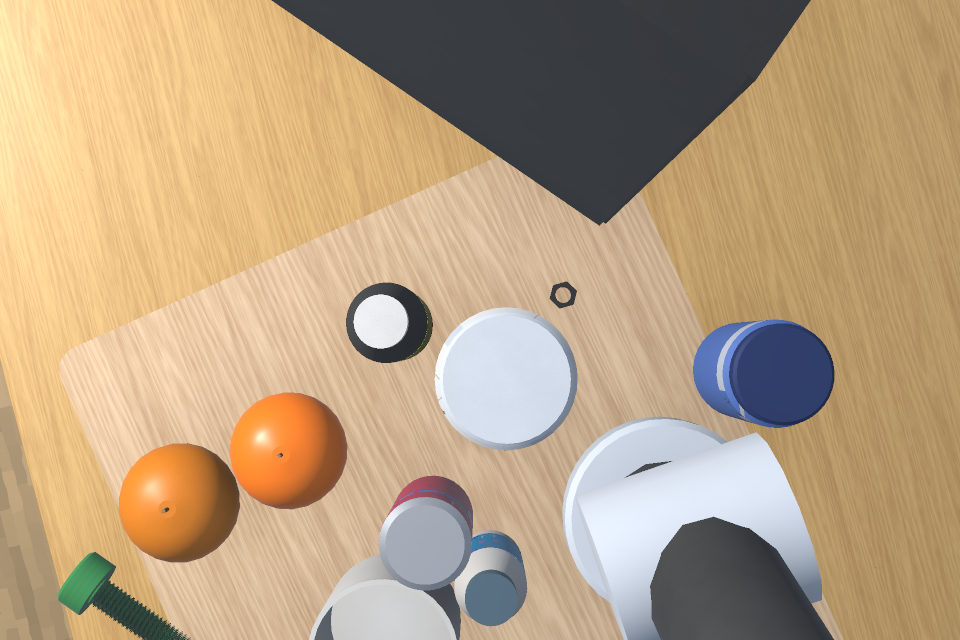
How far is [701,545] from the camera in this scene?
68.6 centimetres

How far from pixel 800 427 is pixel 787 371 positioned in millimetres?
148

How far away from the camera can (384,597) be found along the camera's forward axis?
89.8 cm

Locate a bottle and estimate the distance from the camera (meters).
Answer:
(492, 579), 0.773 meters

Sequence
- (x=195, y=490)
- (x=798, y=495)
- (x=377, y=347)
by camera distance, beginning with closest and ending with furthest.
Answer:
(x=377, y=347)
(x=195, y=490)
(x=798, y=495)

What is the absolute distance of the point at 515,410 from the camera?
80.3 centimetres

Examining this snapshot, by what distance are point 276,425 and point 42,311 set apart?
193mm

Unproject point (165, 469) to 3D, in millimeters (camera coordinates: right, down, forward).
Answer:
(-194, 92, 841)

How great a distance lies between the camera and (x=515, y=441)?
0.803 metres

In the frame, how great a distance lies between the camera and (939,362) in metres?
0.906

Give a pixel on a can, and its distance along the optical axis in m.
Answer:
(427,534), 0.769 m

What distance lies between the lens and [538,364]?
2.636 ft

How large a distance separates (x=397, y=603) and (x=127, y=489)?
0.627 ft

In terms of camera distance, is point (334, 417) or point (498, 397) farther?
point (334, 417)

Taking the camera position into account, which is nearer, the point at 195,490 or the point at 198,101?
the point at 195,490

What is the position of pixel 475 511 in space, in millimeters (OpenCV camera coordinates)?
(-3, 127, 903)

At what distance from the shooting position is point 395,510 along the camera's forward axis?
773 mm

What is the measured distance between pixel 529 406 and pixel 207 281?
0.248 meters

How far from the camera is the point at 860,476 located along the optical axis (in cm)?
90.5
